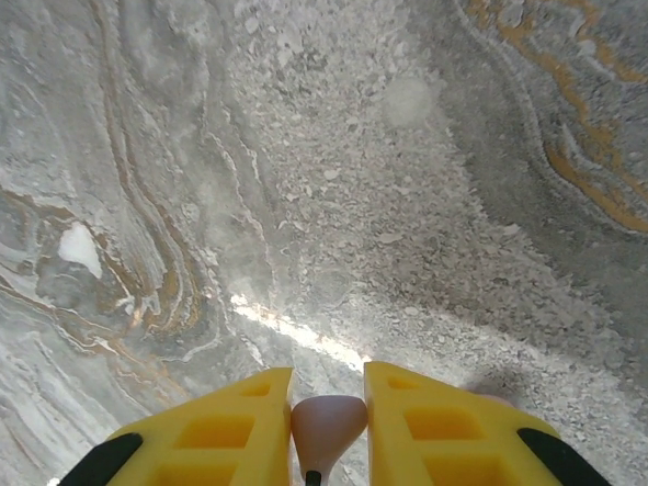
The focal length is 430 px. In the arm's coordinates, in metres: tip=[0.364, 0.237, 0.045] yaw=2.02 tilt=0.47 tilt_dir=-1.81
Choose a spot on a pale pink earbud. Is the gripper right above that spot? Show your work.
Pale pink earbud: pixel (328, 420)
Where the gripper would land: (328, 385)
Gap right in the picture ≈ 0.002 m
Gap up in the picture ≈ -0.005 m
Picture right, in the arm's axes = (cos(yaw), sin(yaw)) = (cos(2.02), sin(2.02)) = (-0.434, 0.901)
Picture up, in the arm's axes = (-sin(yaw), cos(yaw)) = (-0.901, -0.434)
Move = gap right · picture right + gap up · picture up = 0.002 · (-0.434, 0.901) + (-0.005) · (-0.901, -0.434) = (0.004, 0.004) m
New position = tip + move = (0.364, 0.237) + (0.004, 0.004) = (0.368, 0.241) m
Distance to move = √(0.004² + 0.004²) = 0.006 m
Lined up (within 0.02 m)? 0.006 < 0.02, so yes
